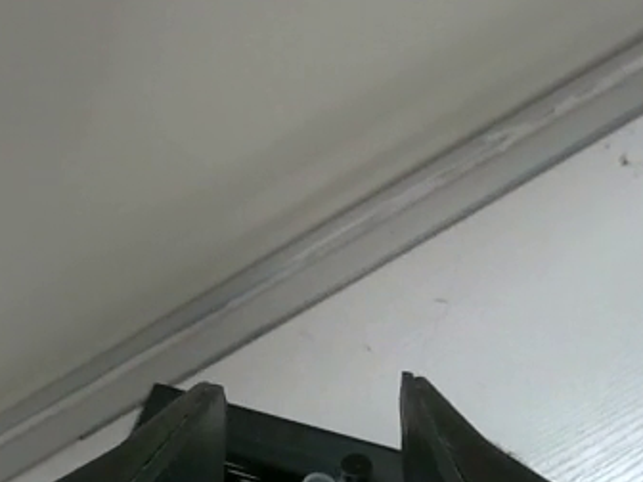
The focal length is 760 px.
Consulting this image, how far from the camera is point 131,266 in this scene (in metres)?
0.40

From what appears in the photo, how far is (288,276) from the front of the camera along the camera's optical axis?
0.43m

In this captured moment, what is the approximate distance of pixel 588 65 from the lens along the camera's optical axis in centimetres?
46.6

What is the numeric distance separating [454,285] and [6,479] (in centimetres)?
26.2

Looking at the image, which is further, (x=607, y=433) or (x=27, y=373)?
(x=27, y=373)

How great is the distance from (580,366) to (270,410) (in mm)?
155

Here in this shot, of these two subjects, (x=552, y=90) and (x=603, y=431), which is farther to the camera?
(x=552, y=90)

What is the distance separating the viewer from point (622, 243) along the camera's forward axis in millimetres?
389

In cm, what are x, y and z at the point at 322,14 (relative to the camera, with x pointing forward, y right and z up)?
(33.7, 0.1, 9.8)

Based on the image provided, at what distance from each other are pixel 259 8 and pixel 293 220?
0.475 ft

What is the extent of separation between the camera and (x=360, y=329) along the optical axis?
39.6 centimetres

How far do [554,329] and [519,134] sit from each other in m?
0.13

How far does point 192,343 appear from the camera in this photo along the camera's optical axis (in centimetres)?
42.3

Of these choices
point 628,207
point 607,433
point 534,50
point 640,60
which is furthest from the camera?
point 640,60

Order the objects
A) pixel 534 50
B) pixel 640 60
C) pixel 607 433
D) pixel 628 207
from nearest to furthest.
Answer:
1. pixel 607 433
2. pixel 628 207
3. pixel 534 50
4. pixel 640 60

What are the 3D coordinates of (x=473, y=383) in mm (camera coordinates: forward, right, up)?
(366, 75, -70)

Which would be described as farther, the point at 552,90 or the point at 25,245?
the point at 552,90

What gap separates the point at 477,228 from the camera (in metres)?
0.41

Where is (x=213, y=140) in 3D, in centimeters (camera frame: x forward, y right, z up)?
(36.1, -5.0, 4.7)

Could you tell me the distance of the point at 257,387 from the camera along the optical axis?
39.2cm

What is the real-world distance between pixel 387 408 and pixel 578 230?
0.14 metres

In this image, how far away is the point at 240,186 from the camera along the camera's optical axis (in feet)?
1.29

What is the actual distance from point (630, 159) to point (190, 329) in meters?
0.26
